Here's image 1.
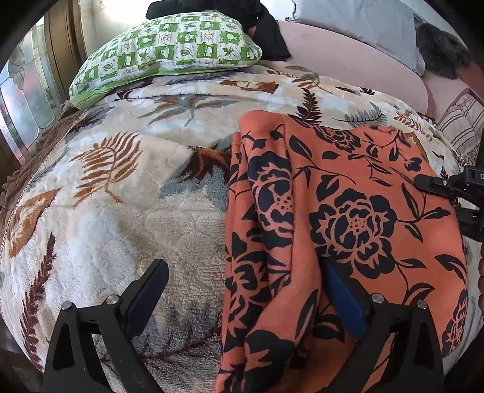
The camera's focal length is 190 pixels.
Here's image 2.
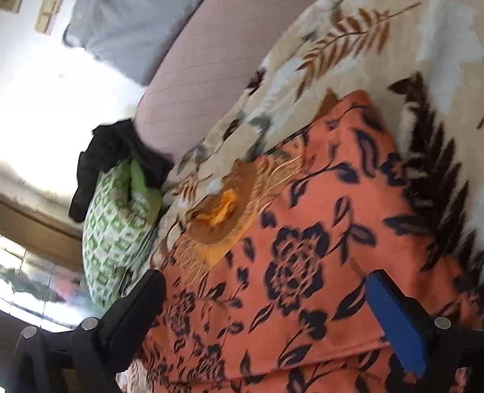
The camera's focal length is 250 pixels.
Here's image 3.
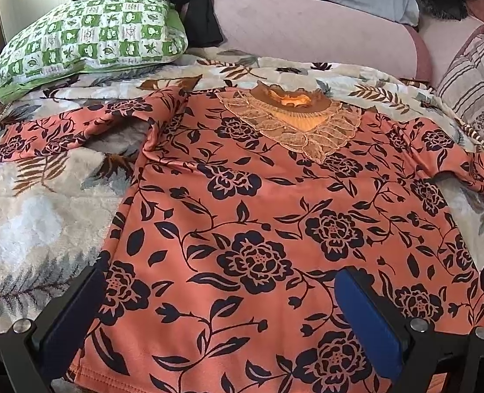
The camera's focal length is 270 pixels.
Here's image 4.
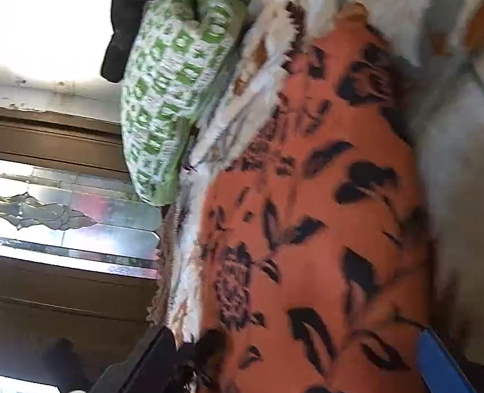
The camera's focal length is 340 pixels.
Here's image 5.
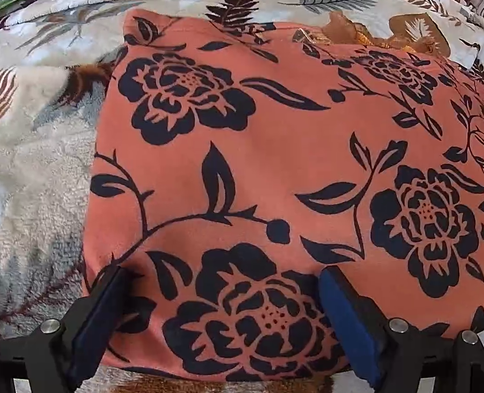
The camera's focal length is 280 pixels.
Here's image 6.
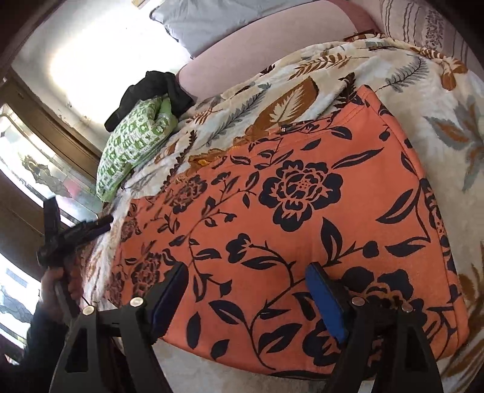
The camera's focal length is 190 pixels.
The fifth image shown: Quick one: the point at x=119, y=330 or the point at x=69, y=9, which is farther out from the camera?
Probably the point at x=69, y=9.
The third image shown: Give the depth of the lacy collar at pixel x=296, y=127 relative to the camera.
The camera is 0.455 meters from the lacy collar at pixel x=296, y=127.
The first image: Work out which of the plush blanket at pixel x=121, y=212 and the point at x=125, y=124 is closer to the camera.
The plush blanket at pixel x=121, y=212, by the look of it.
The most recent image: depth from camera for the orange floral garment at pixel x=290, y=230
Looks like 0.144 meters.
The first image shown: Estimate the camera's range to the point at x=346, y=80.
Approximately 0.405 meters.
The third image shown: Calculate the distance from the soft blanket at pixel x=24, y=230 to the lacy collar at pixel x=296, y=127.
roughly 0.450 meters
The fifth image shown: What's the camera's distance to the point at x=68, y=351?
It's about 0.058 meters away.
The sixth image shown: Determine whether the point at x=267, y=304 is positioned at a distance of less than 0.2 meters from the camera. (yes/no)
Yes
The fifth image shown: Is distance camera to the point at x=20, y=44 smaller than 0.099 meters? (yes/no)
No
